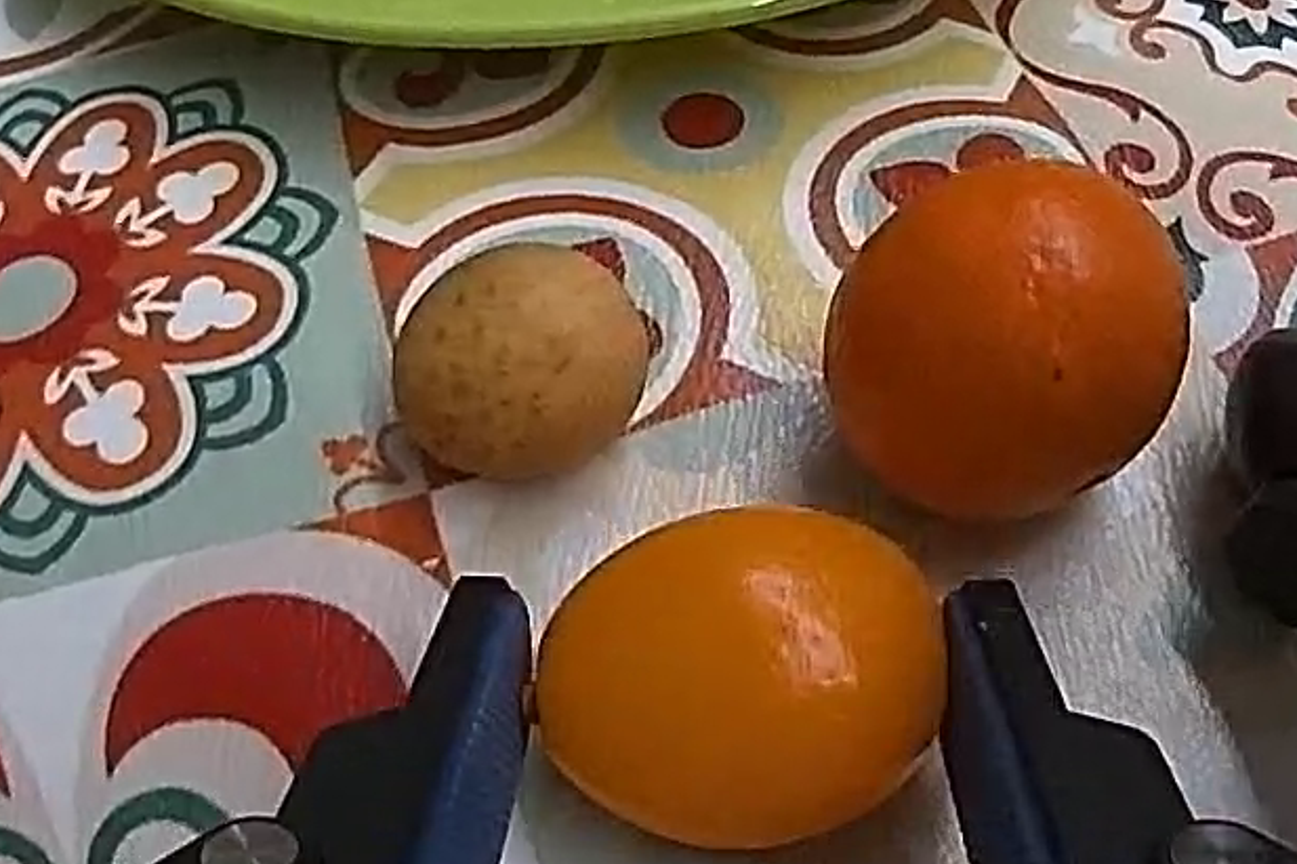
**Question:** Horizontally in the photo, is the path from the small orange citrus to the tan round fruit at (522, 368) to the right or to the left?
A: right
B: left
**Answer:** B

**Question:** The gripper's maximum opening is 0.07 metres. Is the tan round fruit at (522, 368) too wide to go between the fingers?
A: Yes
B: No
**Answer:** B

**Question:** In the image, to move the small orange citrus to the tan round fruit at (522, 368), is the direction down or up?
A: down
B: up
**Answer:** B

